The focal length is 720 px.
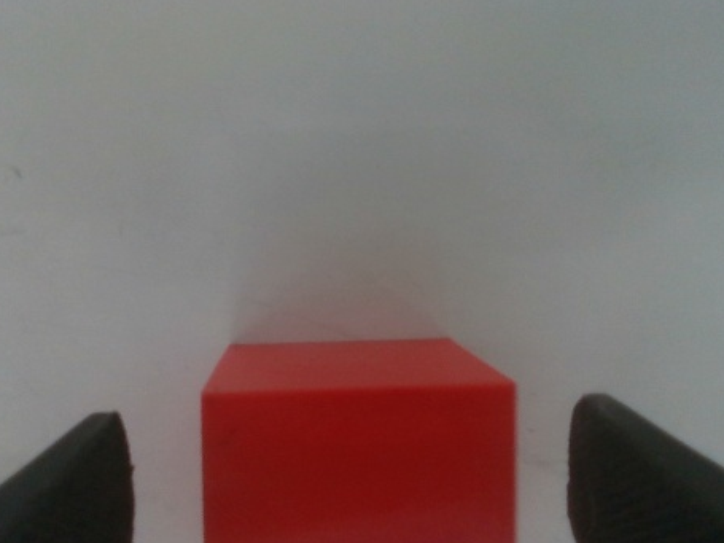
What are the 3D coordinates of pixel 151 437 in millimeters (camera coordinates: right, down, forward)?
(-50, 40, 170)

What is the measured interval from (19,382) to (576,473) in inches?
4.87

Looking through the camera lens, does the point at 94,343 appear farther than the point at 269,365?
Yes

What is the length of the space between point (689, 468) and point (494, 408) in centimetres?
4.6

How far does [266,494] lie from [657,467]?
0.204 feet

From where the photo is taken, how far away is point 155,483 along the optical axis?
171 mm

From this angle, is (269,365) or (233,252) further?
(233,252)

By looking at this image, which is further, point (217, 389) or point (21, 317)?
point (21, 317)

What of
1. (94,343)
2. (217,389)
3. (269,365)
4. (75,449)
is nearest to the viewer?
(75,449)

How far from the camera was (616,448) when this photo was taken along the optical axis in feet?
0.336

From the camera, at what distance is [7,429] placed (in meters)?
0.165

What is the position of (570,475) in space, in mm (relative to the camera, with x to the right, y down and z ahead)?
(35, 34, 122)

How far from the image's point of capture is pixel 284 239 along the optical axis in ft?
0.563

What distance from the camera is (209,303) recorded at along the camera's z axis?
0.170 m

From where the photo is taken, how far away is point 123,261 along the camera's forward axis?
0.552ft

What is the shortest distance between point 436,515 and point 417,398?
21 mm

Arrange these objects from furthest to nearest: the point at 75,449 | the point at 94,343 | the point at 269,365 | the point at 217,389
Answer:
the point at 94,343
the point at 269,365
the point at 217,389
the point at 75,449

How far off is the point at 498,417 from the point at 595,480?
2.8 centimetres

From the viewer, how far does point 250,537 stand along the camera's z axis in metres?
0.121

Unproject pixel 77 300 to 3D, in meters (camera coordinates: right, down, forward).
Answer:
(-0.067, 0.007, 0.167)

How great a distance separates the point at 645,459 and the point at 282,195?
0.104m

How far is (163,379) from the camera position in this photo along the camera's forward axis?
170mm

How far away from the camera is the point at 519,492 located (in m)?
0.182
